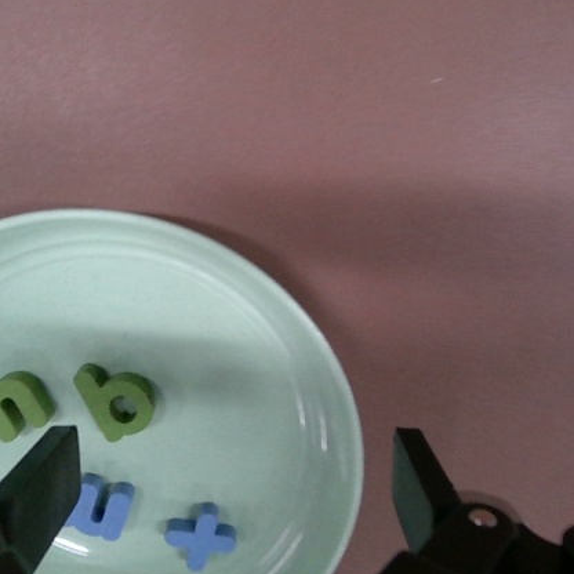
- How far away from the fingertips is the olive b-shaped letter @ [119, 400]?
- 7.2cm
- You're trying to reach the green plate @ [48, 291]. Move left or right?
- left
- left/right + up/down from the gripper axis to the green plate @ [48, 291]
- left by 7.6cm, then up by 4.4cm
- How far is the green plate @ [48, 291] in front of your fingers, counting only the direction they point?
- 4.8cm
